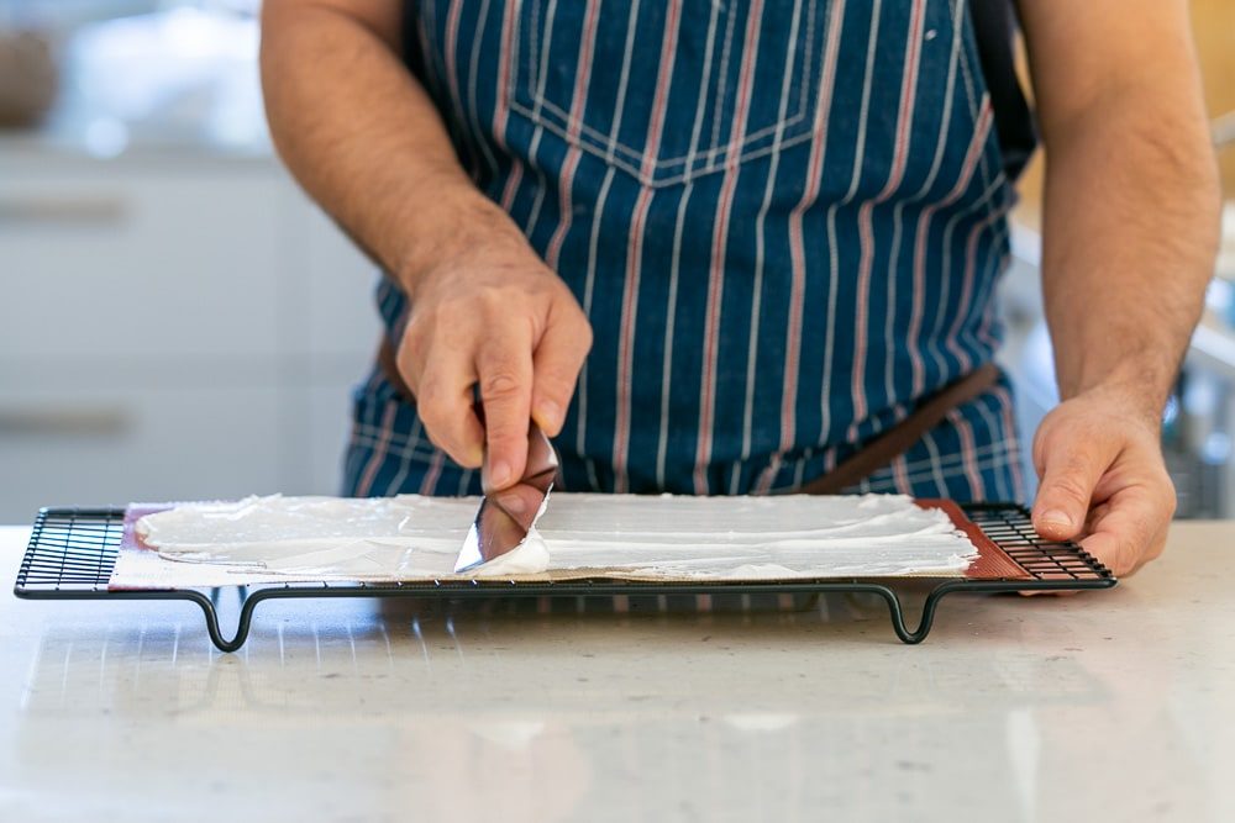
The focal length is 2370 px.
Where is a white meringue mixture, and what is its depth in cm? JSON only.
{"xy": [557, 536], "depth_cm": 103.4}
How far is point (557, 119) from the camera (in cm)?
129.2
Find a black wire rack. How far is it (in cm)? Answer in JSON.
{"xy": [95, 548], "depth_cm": 102.8}
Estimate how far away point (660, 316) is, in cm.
128.6
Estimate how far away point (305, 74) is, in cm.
133.7
